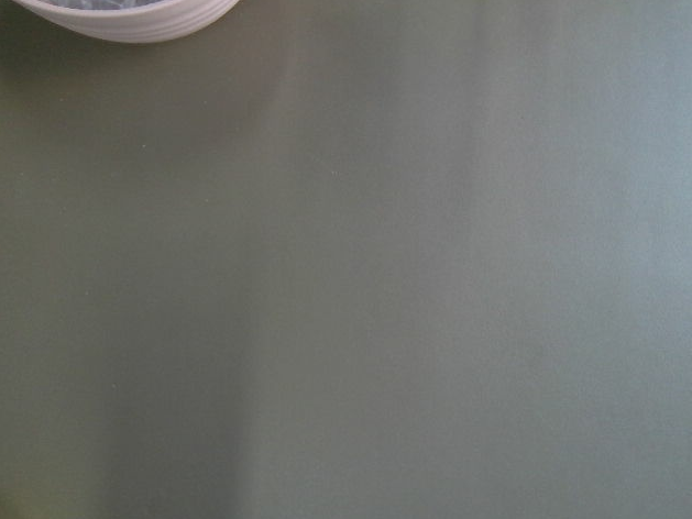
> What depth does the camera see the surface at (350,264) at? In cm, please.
It's roughly 34.7 centimetres from the lens.
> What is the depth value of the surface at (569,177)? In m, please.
The surface at (569,177) sits about 0.356 metres away.
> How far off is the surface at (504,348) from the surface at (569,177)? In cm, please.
They're about 12.8 centimetres apart.
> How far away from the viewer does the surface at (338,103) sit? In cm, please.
That's 35.3 centimetres.
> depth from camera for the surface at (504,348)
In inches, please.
13.7 inches.
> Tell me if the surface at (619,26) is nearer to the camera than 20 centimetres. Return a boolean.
False
